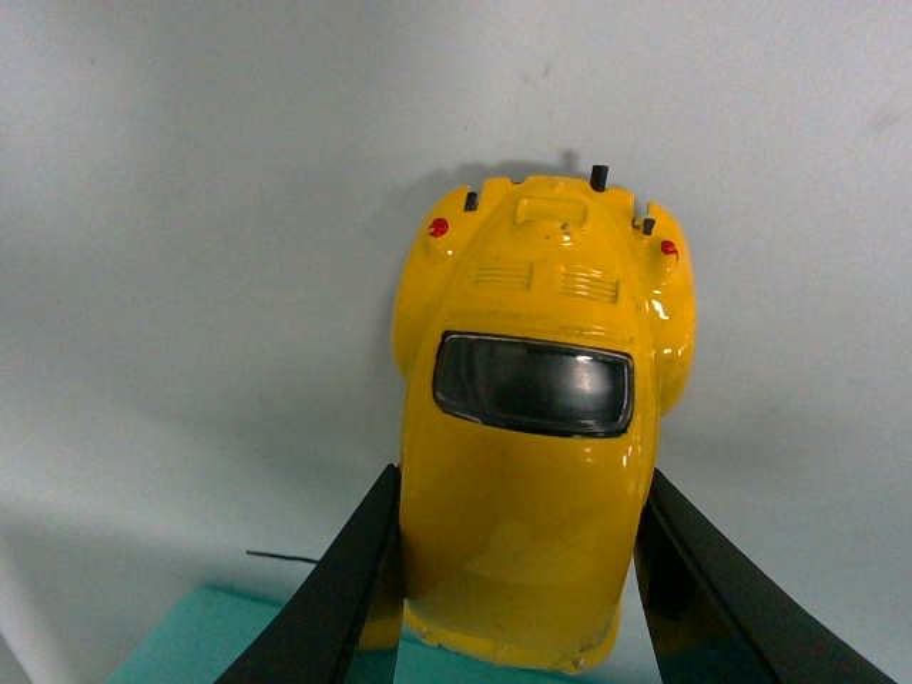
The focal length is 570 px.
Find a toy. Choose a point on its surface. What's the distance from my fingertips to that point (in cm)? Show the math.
Where the fingertips would meet: at (505, 470), depth ≈ 10.2 cm
Toy: at (543, 319), depth ≈ 7.2 cm
Forward = object depth - fingertip depth = 7.2 - 10.2 = -3.0 cm
Right of the fingertips ≈ 0.2 cm
Down from the fingertips ≈ -2.5 cm
Total distance = √(forward² + right² + down²) = √((-3.0)² + 0.2² + (-2.5)²) = 3.9 cm
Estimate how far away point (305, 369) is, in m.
0.123
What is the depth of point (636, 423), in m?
0.074
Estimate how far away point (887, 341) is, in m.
0.098
